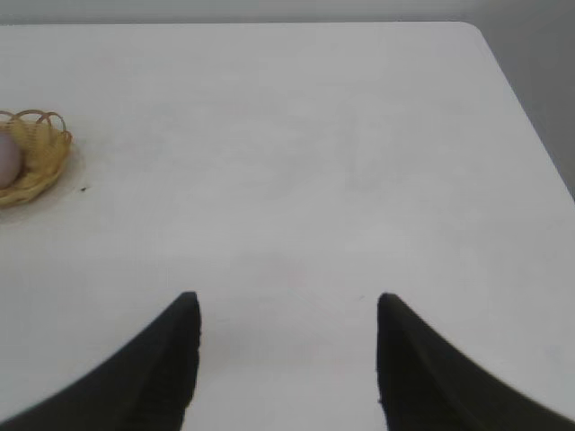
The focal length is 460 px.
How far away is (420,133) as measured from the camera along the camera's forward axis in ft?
1.659

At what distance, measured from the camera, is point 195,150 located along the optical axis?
0.483m

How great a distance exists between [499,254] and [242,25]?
462 millimetres

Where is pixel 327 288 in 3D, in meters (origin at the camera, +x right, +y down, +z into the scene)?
(0.030, 0.068, 0.376)

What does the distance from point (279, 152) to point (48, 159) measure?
0.226 metres

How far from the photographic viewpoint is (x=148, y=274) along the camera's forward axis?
1.266ft

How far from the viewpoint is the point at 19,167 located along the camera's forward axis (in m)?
0.441

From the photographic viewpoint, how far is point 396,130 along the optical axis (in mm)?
507

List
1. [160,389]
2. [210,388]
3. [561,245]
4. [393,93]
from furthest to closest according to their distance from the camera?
[393,93] > [561,245] > [210,388] > [160,389]

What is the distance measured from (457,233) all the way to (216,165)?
0.791 feet

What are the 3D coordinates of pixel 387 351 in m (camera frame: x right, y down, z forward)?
(0.023, 0.035, 0.110)

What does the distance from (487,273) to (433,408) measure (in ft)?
1.103

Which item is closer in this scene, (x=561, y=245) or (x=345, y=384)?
(x=345, y=384)

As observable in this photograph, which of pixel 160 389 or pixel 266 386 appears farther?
pixel 266 386

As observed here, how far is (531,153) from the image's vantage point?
486 millimetres

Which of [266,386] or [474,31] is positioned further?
[474,31]

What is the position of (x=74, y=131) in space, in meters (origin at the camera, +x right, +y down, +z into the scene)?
(-0.234, -0.081, 0.502)

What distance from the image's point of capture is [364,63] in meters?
0.594

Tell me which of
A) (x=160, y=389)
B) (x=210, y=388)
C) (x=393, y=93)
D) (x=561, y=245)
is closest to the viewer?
(x=160, y=389)

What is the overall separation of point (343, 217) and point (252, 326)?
0.439 ft

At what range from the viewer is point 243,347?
1.126 ft

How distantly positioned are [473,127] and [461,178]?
0.275 ft

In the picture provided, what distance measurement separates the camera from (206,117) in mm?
519
